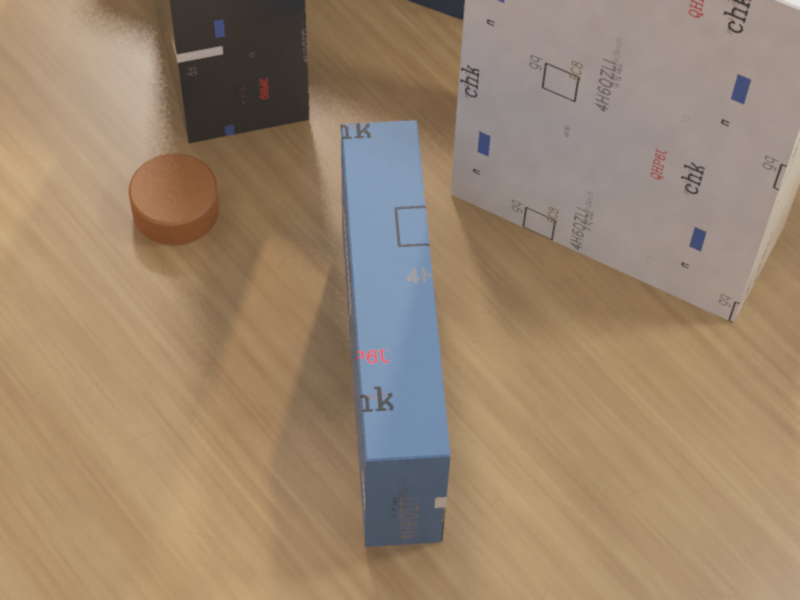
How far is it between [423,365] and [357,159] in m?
0.11

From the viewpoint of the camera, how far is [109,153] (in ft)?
3.07

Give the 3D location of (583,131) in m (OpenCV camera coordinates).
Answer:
(0.084, -0.077, 0.830)

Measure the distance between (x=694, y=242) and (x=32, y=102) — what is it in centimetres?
35.3

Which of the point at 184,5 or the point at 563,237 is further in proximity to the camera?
the point at 563,237

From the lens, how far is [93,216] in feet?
3.00

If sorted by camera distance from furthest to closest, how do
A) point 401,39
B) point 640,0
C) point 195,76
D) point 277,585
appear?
point 401,39
point 195,76
point 277,585
point 640,0

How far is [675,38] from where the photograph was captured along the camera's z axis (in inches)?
29.53

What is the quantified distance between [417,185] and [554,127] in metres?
0.07

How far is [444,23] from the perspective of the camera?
3.233 feet

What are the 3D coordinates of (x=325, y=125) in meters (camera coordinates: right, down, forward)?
(-0.039, -0.091, 0.948)

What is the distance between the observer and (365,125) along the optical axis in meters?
0.84

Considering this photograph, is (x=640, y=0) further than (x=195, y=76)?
No

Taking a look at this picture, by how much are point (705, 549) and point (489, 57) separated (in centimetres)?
24.4

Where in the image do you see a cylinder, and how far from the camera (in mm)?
[174,199], 897 mm

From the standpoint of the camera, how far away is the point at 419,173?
82.5cm

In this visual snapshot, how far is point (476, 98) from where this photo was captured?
0.85 metres

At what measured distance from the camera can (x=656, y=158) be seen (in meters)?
0.82
